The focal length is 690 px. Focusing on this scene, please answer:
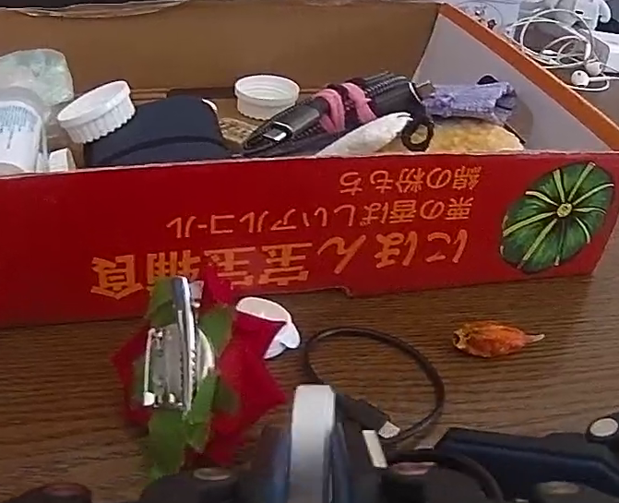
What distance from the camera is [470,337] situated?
0.268 m

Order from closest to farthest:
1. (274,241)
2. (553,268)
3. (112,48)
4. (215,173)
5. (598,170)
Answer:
1. (215,173)
2. (274,241)
3. (598,170)
4. (553,268)
5. (112,48)

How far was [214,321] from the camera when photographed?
20.9 centimetres

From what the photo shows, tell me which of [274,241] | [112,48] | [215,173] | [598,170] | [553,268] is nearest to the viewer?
[215,173]

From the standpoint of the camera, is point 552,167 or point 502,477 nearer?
point 502,477

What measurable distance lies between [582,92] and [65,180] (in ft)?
1.569

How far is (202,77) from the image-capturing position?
0.452 m

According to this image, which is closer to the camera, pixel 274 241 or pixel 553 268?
pixel 274 241

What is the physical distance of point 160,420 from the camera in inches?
8.00

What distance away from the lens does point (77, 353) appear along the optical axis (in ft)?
0.829

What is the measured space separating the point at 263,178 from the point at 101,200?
2.27 inches

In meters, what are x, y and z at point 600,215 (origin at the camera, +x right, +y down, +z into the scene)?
(0.136, -0.017, 0.303)

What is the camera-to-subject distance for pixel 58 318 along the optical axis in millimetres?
260

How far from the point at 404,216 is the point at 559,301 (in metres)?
0.095

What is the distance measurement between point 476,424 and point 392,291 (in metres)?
0.076

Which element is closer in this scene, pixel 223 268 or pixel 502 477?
pixel 502 477

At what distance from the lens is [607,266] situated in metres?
0.336

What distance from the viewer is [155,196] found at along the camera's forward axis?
237mm

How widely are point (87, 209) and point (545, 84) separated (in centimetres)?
25.2

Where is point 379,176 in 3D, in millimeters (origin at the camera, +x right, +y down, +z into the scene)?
(26, -28, 257)

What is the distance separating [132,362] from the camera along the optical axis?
0.221 m

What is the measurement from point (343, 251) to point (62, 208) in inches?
4.37

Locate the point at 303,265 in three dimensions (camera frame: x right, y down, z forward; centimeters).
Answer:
(-0.3, 0.5, 27.5)
